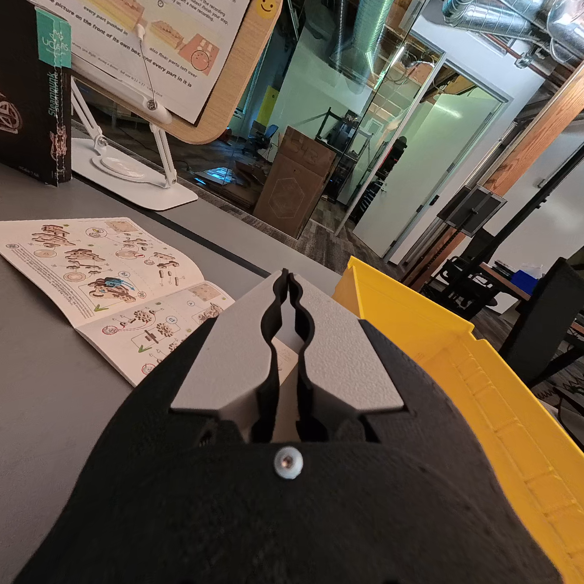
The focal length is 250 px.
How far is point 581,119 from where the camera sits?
272.4cm

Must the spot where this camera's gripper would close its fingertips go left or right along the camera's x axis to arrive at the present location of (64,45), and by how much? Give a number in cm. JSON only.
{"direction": "left", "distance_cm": 23.4}

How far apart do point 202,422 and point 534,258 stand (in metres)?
6.039

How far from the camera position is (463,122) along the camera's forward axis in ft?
10.907

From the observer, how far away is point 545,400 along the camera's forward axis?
233.1 centimetres

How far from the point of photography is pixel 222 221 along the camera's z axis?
0.481 meters

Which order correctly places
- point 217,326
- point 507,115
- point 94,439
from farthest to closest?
point 507,115 > point 94,439 > point 217,326

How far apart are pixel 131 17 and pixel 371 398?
473mm

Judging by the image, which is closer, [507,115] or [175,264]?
[175,264]

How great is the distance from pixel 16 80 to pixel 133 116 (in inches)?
158.26

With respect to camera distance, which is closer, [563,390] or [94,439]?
[94,439]

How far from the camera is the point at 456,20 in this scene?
2366mm

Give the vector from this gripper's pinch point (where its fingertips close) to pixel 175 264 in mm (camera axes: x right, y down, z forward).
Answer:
(-137, -19, 137)

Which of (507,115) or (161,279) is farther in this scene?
(507,115)

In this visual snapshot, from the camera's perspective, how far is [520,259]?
430.2 cm

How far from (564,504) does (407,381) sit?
0.261m

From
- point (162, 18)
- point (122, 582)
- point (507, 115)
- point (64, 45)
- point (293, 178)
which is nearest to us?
point (122, 582)

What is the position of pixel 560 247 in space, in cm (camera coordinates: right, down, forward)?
(456.7, -76.2, 416.4)

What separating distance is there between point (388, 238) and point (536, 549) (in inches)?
174.25

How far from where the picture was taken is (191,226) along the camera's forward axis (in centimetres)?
40.5

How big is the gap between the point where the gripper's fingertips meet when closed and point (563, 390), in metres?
1.372

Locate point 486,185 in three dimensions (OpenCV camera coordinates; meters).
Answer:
(1.826, -0.998, 2.300)

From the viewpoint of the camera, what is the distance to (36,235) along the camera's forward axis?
0.242 metres

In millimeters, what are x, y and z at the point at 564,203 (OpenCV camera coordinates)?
(4244, -1383, 3822)

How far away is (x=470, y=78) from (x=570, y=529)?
429.8cm

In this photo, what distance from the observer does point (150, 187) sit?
0.435 meters

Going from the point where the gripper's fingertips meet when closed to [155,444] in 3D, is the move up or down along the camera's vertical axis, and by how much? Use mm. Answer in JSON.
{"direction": "down", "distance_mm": 49}
